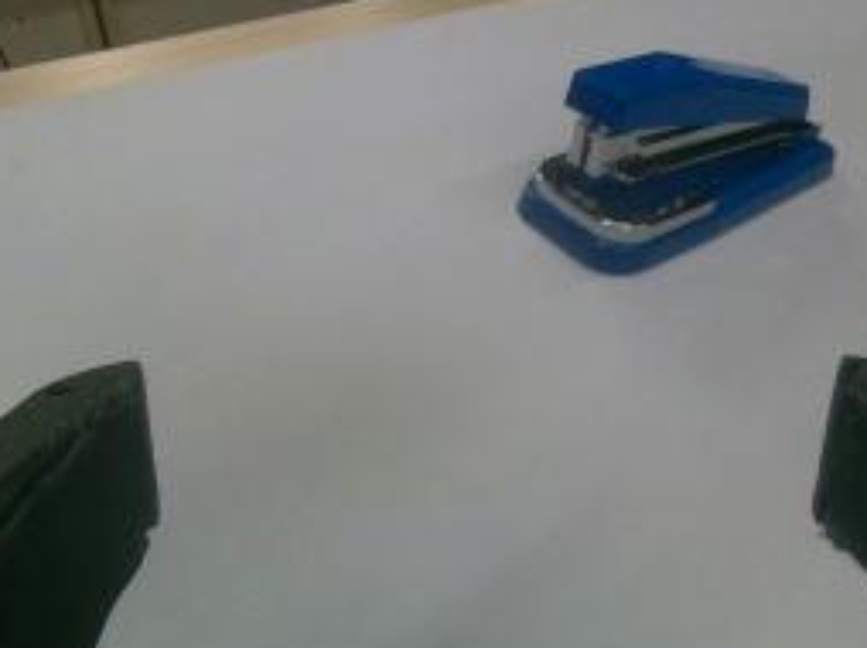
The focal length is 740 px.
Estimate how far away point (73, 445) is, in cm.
7.4
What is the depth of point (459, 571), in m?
0.168
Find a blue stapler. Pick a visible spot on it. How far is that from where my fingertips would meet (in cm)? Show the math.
Where the fingertips would meet: at (477, 387), depth ~ 11.2 cm
Blue stapler: at (698, 148), depth ~ 26.3 cm
Forward = object depth - fingertip depth = 26.3 - 11.2 = 15.1 cm
Right of the fingertips ~ 9.3 cm
Down from the fingertips ~ -7.6 cm
Distance = sqrt(forward**2 + right**2 + down**2) = sqrt(15.1**2 + 9.3**2 + (-7.6)**2) = 19.3 cm
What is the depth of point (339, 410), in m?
0.202
